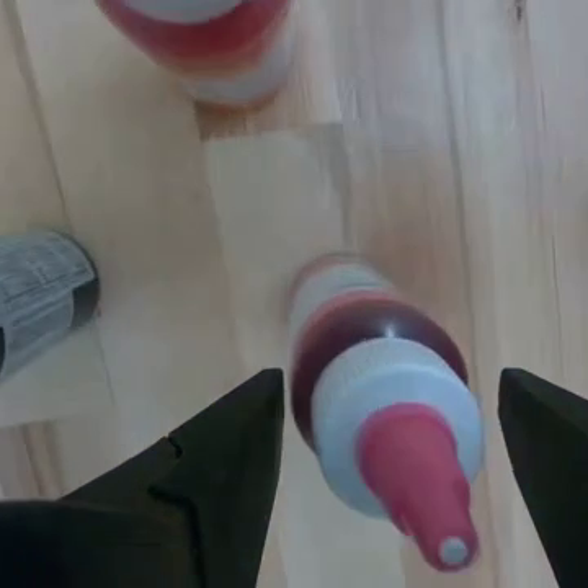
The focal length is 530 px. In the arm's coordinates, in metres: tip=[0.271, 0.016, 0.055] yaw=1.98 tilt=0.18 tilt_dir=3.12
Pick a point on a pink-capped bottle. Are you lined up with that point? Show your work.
Pink-capped bottle: pixel (381, 400)
Spot straight below the gripper: (392, 386)
Gap right in the picture: about -0.006 m
Gap up in the picture: about 0.008 m, after correcting for the viewing angle (in raw pixels, the point is below the landing spot)
Picture right, in the arm's axes = (cos(yaw), sin(yaw)) = (cos(1.98), sin(1.98)) = (-0.398, 0.917)
Picture up, in the arm's axes = (-sin(yaw), cos(yaw)) = (-0.917, -0.398)
Move = gap right * picture right + gap up * picture up = -0.006 * (-0.398, 0.917) + 0.008 * (-0.917, -0.398) = (-0.005, -0.009) m
New position = tip + move = (0.271, 0.016) + (-0.005, -0.009) = (0.266, 0.007) m
Length of the move = sqrt((-0.005)^2 + (-0.009)^2) = 0.010 m
Lined up (within 0.02 m)? 0.010 < 0.02, so yes
